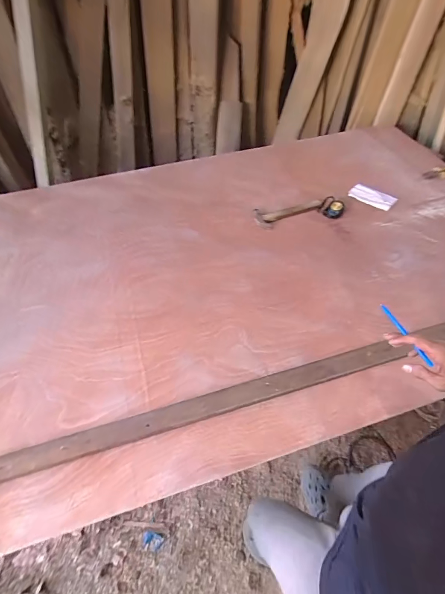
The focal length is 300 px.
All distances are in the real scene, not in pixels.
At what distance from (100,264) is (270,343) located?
60.6 centimetres

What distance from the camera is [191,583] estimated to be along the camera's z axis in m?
1.041

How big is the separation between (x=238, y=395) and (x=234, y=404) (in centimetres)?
2.1

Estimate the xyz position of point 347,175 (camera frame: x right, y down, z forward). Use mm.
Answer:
(501, -485, 1194)

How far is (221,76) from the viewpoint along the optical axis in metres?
1.761

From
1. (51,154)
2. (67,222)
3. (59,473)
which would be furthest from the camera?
(51,154)

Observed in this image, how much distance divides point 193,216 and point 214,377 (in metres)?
0.623

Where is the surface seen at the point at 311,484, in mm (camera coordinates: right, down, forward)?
(349, 738, 1178)

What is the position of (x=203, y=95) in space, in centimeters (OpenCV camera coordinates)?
(-11.4, -120.2, 178.8)

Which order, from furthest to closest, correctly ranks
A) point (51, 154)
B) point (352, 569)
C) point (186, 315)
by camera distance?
point (51, 154)
point (186, 315)
point (352, 569)

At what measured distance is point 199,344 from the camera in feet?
2.621

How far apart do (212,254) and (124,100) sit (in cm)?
136.7

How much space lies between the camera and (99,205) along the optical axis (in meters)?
1.138

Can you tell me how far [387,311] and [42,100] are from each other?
2136mm

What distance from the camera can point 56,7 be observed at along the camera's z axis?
1.594 meters

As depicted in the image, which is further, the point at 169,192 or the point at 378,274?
the point at 169,192

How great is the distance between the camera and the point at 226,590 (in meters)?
1.035

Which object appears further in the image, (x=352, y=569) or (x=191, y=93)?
(x=191, y=93)

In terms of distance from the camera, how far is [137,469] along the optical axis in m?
0.617

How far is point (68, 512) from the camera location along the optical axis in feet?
1.877

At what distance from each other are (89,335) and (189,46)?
5.461 feet

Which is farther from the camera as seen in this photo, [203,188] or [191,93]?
[191,93]

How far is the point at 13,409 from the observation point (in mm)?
694
